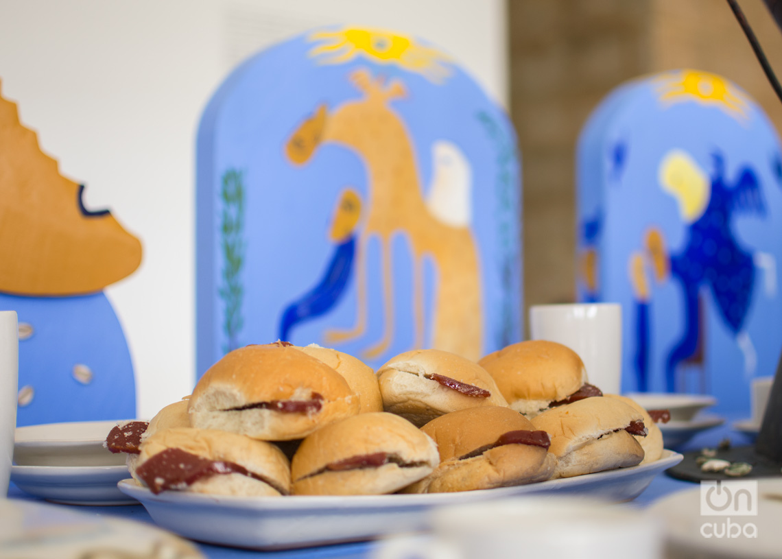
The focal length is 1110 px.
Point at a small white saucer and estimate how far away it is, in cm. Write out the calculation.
Position in the image: (73, 484)
Edge pixels: (11, 478), (134, 499)
Apparent size = sqrt((134 - 11)^2 + (499 - 478)^2) = 125 px
True size: about 7.5 cm
Depth = focal length * true size / apparent size = 1110 * 7.5 / 125 = 66.6 cm
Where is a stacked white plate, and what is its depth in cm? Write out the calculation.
Position in the image: (68, 464)
Edge pixels: (14, 449), (125, 478)
Apparent size = sqrt((125 - 14)^2 + (478 - 449)^2) = 115 px
True size: about 7.0 cm
Depth = focal length * true size / apparent size = 1110 * 7.0 / 115 = 67.6 cm
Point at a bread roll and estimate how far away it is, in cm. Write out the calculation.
Position in the image: (269, 394)
Edge pixels: (191, 396), (352, 392)
Apparent size = sqrt((352 - 191)^2 + (396 - 392)^2) = 161 px
True size: about 8.6 cm
Depth = focal length * true size / apparent size = 1110 * 8.6 / 161 = 59.3 cm
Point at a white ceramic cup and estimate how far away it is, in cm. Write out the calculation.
Position in the image: (585, 337)
Edge pixels: (536, 305), (621, 367)
Apparent size = sqrt((621 - 536)^2 + (367 - 305)^2) = 105 px
True size: about 8.3 cm
Depth = focal length * true size / apparent size = 1110 * 8.3 / 105 = 87.7 cm
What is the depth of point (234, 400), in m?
0.59
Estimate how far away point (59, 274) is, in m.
1.08
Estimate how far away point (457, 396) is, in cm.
65.1
